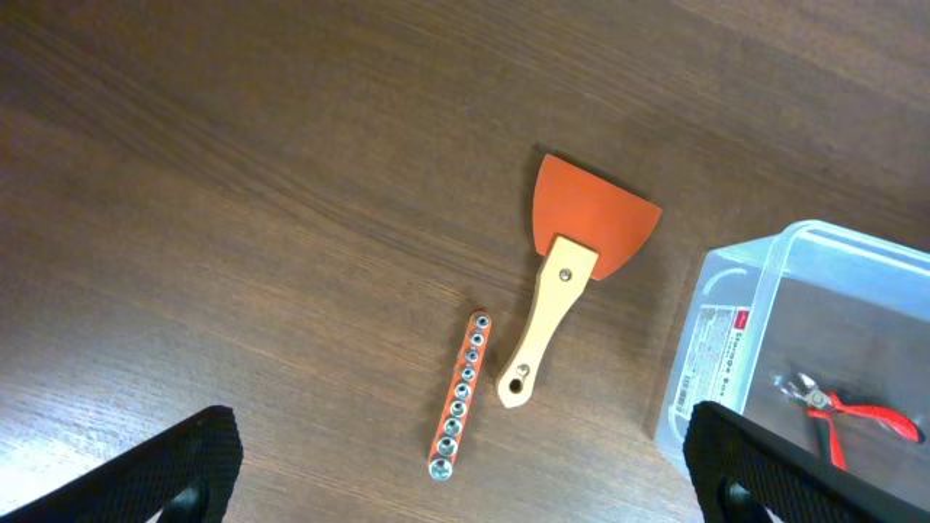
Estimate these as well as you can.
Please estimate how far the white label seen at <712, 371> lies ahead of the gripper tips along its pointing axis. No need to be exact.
0.17 metres.
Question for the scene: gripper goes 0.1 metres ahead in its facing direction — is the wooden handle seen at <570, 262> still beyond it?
Yep.
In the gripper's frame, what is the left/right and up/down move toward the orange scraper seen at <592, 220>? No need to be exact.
Right: 0.09 metres; down: 0.05 metres.
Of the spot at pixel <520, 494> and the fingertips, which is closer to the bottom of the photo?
The spot at pixel <520, 494>.
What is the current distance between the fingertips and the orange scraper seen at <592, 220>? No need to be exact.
0.28 metres.
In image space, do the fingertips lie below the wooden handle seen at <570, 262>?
Yep.
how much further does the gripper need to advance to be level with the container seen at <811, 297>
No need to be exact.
0.26 metres.
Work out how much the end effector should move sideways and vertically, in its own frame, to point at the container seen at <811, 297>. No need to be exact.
Right: 0.28 metres; down: 0.12 metres.
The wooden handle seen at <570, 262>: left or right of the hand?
Right.
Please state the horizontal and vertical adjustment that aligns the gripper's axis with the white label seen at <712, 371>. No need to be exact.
Right: 0.16 metres; down: 0.12 metres.
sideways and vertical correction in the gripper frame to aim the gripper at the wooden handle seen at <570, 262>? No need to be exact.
Right: 0.08 metres; down: 0.08 metres.
